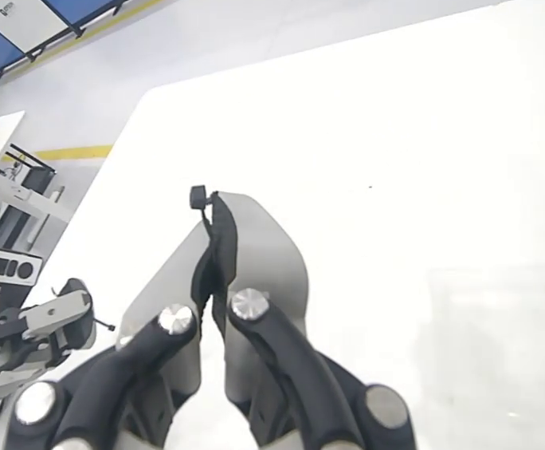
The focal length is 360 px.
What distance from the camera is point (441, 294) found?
302 mm

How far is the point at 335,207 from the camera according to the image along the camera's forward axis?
1.280 ft

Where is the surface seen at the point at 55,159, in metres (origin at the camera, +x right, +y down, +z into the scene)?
(-1.654, -0.494, 2.520)

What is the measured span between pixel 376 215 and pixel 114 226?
43.8 centimetres

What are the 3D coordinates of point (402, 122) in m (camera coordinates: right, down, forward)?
(0.136, -0.109, 0.390)

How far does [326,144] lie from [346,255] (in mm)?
148

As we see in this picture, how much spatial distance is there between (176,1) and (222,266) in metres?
3.066

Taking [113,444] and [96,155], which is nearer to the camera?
[113,444]

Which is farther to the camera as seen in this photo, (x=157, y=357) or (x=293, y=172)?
(x=293, y=172)

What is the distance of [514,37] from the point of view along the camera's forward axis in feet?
1.206

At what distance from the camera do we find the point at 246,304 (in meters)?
0.088

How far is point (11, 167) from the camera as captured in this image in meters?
2.381

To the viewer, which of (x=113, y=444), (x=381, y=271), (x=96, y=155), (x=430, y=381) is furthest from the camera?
(x=96, y=155)

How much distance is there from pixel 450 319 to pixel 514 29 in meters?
0.292

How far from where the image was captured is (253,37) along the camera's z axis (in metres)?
1.876

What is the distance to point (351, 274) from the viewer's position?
34.9cm

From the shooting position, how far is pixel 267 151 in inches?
19.06

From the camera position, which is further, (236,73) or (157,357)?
(236,73)

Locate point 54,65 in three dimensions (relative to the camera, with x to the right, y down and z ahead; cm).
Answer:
(-227.5, -165.7, 343.7)

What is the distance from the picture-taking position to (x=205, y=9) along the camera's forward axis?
227.4 centimetres

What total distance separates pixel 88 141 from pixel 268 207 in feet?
7.864

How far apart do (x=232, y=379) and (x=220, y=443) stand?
296mm

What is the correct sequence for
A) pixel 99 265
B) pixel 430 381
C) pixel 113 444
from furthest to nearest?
pixel 99 265
pixel 430 381
pixel 113 444
